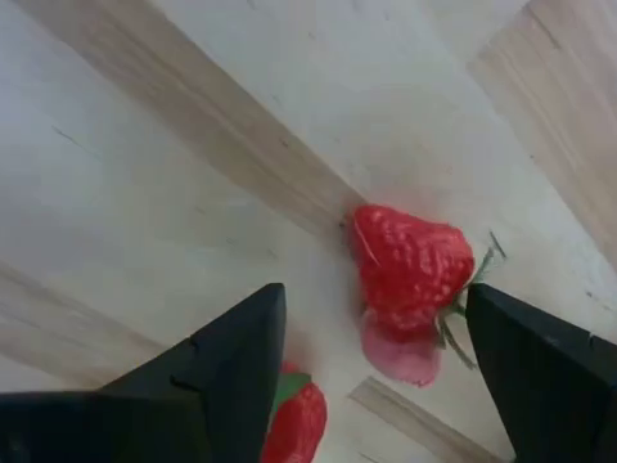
**Question:** Depth to the red strawberry @ (411, 264), please.
Options: 0.103 meters | 0.063 meters | 0.168 meters
**Answer:** 0.103 meters

**Question:** What is the depth value of the surface at (469, 23)?
Options: 0.294 meters | 0.174 meters | 0.104 meters | 0.494 meters
**Answer:** 0.104 meters

**Question:** Estimate the true distance between the red strawberry @ (411, 264) and the surface at (135, 206).
Options: 0.072 meters | 0.033 meters
**Answer:** 0.072 meters

**Question:** Distance of the surface at (473, 94) from the lens?
Options: 0.111 meters | 0.275 meters | 0.175 meters
**Answer:** 0.111 meters

**Question:** How much distance separates the camera from the surface at (135, 206)?
Options: 0.197 meters | 0.616 meters | 0.111 meters | 0.348 meters
**Answer:** 0.111 meters

**Question:** please estimate depth for the surface at (338, 77)
Options: 0.784 meters | 0.205 meters | 0.105 meters | 0.401 meters
**Answer:** 0.105 meters

**Question:** Depth of the surface at (424, 300) from the viewer?
Options: 0.179 meters | 0.103 meters
**Answer:** 0.103 meters

**Question:** What is the true 3D distance from the surface at (473, 94) to the surface at (424, 300)?
Options: 0.037 meters | 0.058 meters
**Answer:** 0.058 meters

